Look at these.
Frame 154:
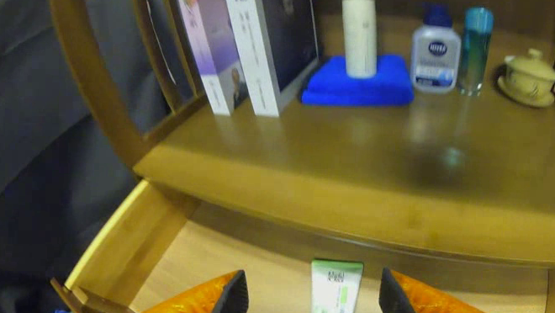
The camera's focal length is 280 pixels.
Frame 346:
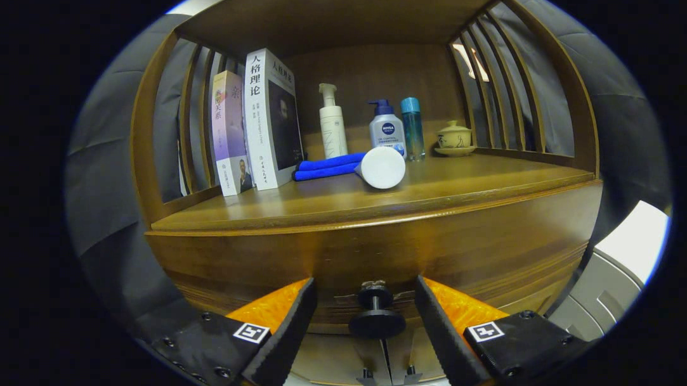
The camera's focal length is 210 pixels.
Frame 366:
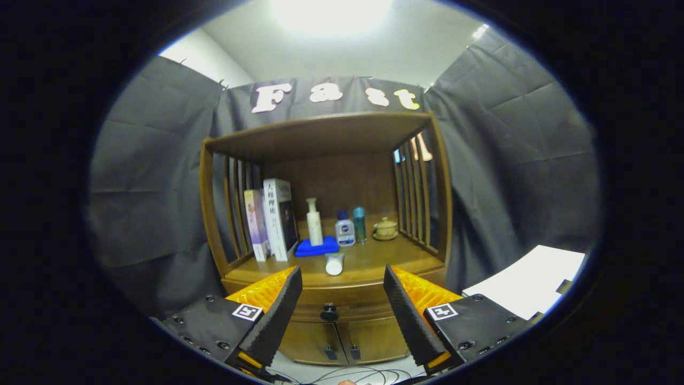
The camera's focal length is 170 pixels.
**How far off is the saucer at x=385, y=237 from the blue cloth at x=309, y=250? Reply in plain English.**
Around 26 cm.

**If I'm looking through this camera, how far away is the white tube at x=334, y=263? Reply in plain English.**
Roughly 36 cm from the viewpoint.

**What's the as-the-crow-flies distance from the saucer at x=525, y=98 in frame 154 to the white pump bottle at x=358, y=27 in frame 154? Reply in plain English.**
Roughly 25 cm.

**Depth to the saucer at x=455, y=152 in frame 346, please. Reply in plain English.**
About 36 cm.

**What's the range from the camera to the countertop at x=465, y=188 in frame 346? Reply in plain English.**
14 cm from the camera.

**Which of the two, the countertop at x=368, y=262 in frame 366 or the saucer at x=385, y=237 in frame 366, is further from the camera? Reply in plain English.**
The saucer is further.

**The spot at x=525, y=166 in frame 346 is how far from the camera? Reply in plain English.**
19 cm or so.

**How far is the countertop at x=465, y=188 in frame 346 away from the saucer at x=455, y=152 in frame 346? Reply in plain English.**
Roughly 26 cm in a straight line.

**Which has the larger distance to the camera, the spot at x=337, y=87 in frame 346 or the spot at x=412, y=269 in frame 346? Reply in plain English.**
The more distant is the spot at x=337, y=87 in frame 346.

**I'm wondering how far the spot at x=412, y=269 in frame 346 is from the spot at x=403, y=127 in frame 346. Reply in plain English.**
~32 cm

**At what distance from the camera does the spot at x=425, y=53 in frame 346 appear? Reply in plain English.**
It's 39 cm away.

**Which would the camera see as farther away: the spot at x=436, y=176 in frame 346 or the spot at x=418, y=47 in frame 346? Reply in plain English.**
The spot at x=418, y=47 in frame 346, it's more distant.

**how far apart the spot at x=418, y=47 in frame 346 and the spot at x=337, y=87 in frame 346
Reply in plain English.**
Roughly 26 cm.

